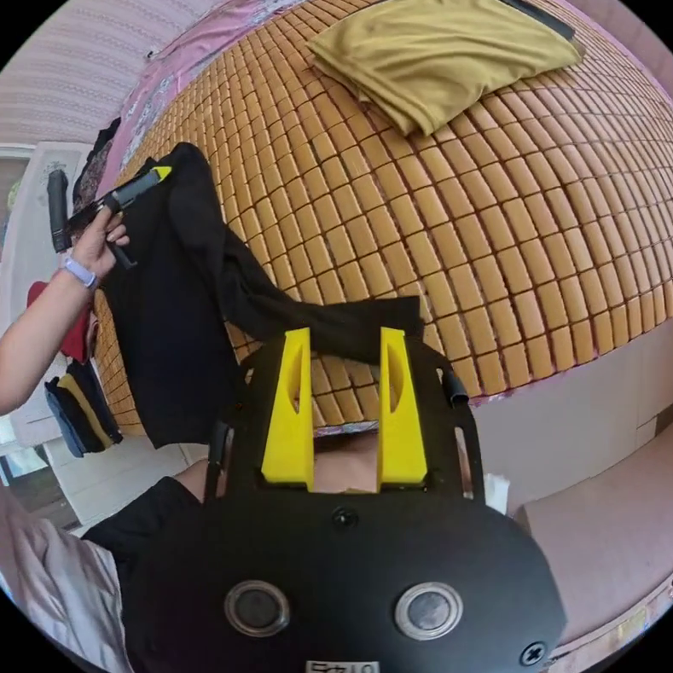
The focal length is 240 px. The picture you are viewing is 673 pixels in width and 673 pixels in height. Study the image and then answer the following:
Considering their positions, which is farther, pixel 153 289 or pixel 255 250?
pixel 153 289

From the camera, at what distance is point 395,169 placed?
245mm

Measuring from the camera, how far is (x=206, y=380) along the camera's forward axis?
423 millimetres

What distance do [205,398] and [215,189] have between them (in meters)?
0.405

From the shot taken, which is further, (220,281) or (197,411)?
(197,411)

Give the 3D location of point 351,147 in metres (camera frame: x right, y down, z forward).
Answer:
(0.018, -0.251, 0.260)

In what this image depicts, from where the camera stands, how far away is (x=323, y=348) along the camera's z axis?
297mm

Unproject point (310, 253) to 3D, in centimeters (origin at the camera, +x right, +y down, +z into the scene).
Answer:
(-3.6, -10.9, 30.4)

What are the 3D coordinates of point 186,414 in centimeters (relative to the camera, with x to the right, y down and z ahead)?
(-35.1, 18.4, 48.1)

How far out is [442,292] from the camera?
247 millimetres

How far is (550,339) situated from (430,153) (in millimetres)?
259

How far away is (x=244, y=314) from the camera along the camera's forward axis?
1.109 ft

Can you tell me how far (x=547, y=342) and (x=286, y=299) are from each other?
330 mm

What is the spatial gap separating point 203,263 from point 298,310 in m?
0.221

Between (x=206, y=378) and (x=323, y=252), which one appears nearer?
(x=323, y=252)

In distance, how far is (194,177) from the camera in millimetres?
364

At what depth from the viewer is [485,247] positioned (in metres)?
0.221

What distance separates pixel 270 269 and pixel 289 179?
0.454 feet

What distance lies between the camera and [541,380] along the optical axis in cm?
20.7

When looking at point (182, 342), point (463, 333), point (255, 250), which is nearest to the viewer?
point (463, 333)

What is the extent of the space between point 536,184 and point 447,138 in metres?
0.121

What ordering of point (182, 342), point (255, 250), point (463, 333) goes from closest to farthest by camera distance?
1. point (463, 333)
2. point (255, 250)
3. point (182, 342)

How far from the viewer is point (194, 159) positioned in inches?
14.10
